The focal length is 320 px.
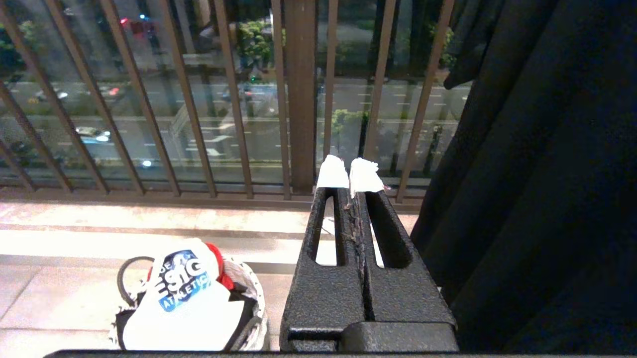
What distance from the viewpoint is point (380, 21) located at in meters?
0.771

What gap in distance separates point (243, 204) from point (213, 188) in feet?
0.387

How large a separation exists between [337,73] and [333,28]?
0.391 feet

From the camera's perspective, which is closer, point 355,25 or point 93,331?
point 355,25

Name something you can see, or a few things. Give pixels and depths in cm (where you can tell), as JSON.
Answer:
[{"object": "white garment", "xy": [186, 303], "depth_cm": 74.6}, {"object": "laundry basket", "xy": [251, 290]}, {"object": "red cloth", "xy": [219, 265]}]

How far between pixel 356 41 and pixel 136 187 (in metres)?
0.911

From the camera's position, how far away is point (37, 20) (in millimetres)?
811

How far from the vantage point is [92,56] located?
867mm

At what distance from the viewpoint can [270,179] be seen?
1.128 meters

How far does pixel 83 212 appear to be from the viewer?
1.144m

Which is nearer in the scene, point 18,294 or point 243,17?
point 243,17

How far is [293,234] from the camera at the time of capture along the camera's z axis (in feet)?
3.609

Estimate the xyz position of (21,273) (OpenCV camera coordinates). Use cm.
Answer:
(-116.5, 35.9, 124.8)

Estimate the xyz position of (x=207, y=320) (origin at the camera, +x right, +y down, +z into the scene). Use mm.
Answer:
(-260, 322, 742)

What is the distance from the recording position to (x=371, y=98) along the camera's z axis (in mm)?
914

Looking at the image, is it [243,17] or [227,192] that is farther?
[227,192]

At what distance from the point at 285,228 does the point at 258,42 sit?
1.920 ft

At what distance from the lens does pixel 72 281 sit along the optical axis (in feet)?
4.003
